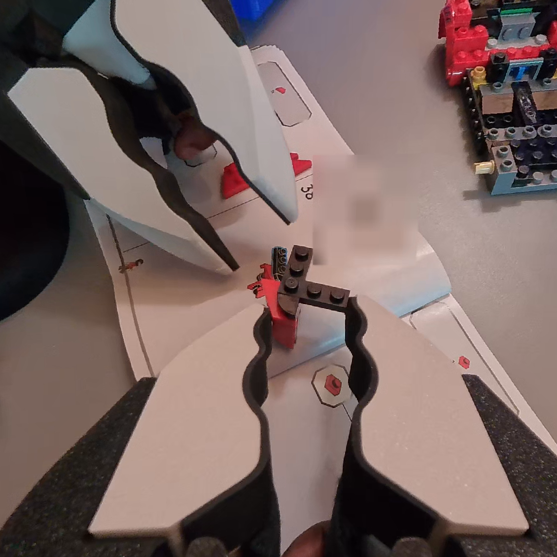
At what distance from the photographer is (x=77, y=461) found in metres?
0.07

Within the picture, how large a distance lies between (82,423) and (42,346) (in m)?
0.04

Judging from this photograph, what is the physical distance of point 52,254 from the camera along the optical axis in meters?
0.20

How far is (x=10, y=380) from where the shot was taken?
17.3 centimetres

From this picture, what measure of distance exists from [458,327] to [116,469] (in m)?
0.13

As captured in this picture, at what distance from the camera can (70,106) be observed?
0.15 meters

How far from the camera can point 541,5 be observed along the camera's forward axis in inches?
8.21

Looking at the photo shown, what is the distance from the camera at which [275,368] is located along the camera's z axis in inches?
6.06

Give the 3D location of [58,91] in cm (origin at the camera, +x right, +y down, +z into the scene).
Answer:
(-7.1, -5.9, 15.1)

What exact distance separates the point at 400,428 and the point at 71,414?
0.14 meters

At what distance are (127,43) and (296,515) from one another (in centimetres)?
16.5

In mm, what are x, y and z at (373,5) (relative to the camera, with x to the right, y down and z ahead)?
(61, -162, 268)

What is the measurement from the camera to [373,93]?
0.751 feet

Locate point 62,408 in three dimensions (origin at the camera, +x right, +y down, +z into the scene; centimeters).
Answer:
(-8.5, 5.5, 16.2)

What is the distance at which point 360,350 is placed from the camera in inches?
3.87

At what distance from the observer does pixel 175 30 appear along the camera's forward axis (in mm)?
142
